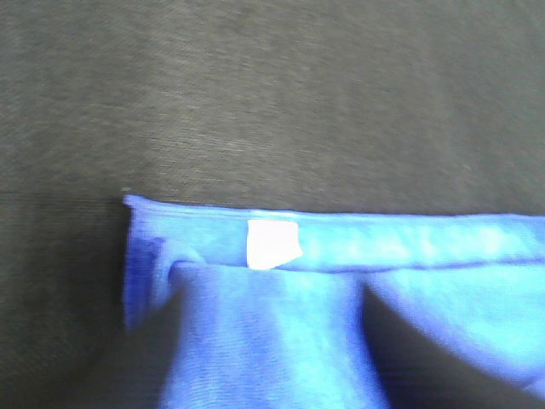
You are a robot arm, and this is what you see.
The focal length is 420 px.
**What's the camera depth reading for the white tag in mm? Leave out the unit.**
203

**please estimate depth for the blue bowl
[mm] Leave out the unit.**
no blue bowl visible

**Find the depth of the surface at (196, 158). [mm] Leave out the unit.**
197

